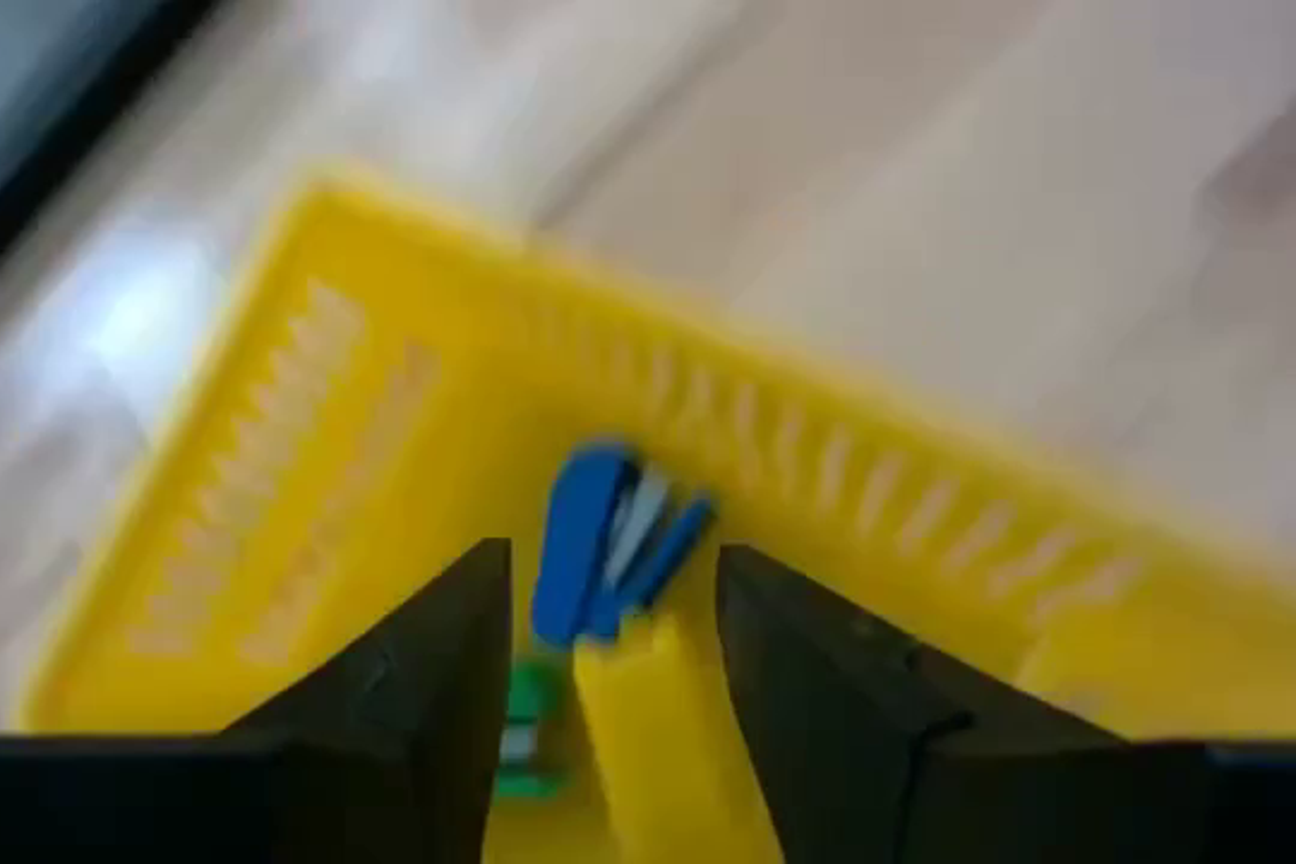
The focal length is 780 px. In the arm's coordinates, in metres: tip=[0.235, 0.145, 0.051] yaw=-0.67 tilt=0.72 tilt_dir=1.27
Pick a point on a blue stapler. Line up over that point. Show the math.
Blue stapler: pixel (591, 546)
Going straight down, the gripper lands at: (663, 604)
Error right in the image ~ -0.012 m
Error up in the image ~ 0.010 m
Image right, in the arm's axes = (cos(yaw), sin(yaw)) = (cos(-0.67), sin(-0.67)) = (0.784, -0.621)
Image up, in the arm's axes = (-sin(yaw), cos(yaw)) = (0.621, 0.784)
Move = error right * image right + error up * image up = -0.012 * (0.784, -0.621) + 0.010 * (0.621, 0.784) = (-0.003, 0.015) m
Goal = tip + move = (0.235, 0.145) + (-0.003, 0.015) = (0.232, 0.160) m
Length of the move = sqrt((-0.003)**2 + 0.015**2) = 0.015 m
Lined up before the move (within 0.02 m)? 0.015 < 0.02, so yes
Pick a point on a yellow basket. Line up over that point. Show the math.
Yellow basket: pixel (277, 483)
Going straight down, the gripper lands at: (663, 604)
Error right in the image ~ -0.080 m
Error up in the image ~ 0.026 m
Image right, in the arm's axes = (cos(yaw), sin(yaw)) = (cos(-0.67), sin(-0.67)) = (0.784, -0.621)
Image up, in the arm's axes = (-sin(yaw), cos(yaw)) = (0.621, 0.784)
Move = error right * image right + error up * image up = -0.080 * (0.784, -0.621) + 0.026 * (0.621, 0.784) = (-0.047, 0.070) m
Goal = tip + move = (0.235, 0.145) + (-0.047, 0.070) = (0.188, 0.215) m
Length of the move = sqrt((-0.047)**2 + 0.070**2) = 0.084 m
Lined up before the move (within 0.02 m)? 0.084 >= 0.02, so no
